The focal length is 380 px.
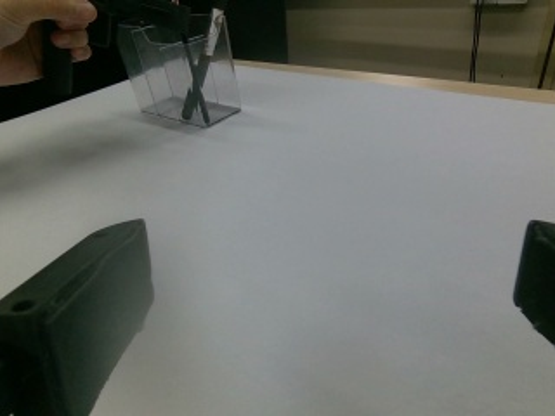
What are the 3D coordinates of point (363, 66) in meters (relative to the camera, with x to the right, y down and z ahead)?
(0.360, -0.591, 1.554)

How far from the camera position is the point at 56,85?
0.354 m

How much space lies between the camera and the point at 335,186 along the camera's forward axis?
0.907 ft

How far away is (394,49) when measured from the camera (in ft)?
4.721

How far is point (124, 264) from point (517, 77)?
5.013 ft

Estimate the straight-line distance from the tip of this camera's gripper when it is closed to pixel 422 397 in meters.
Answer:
0.086

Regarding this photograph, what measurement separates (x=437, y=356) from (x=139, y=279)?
132 millimetres

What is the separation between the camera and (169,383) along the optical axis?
0.167 meters

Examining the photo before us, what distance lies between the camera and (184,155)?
1.168 feet

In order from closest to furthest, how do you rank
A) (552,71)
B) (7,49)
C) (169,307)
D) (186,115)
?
(169,307), (7,49), (186,115), (552,71)

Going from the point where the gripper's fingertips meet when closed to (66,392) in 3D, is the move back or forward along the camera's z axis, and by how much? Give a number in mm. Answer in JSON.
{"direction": "back", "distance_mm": 51}

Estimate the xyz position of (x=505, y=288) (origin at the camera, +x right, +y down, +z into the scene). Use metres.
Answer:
(0.113, 0.040, 0.180)

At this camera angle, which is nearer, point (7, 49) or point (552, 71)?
point (7, 49)

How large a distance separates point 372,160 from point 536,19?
1251 millimetres

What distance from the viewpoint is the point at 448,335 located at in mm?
164

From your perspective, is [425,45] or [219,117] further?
[425,45]

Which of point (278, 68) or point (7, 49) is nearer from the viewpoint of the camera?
point (7, 49)

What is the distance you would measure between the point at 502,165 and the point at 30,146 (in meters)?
0.467

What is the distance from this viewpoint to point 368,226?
9.22 inches

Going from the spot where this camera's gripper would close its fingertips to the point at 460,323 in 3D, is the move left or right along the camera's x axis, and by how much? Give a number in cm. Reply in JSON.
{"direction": "right", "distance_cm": 6.9}

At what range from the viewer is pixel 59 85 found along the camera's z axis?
1.163ft

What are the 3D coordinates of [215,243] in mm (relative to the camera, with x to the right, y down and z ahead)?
(-39, 23, 242)

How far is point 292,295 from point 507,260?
0.116 meters

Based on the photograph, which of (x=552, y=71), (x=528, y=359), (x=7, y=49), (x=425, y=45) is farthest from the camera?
(x=425, y=45)

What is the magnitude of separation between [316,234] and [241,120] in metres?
0.214

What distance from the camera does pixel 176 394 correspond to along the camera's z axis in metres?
0.162

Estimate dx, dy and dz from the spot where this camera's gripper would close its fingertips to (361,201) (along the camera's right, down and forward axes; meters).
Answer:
(0.043, -0.011, 0.145)
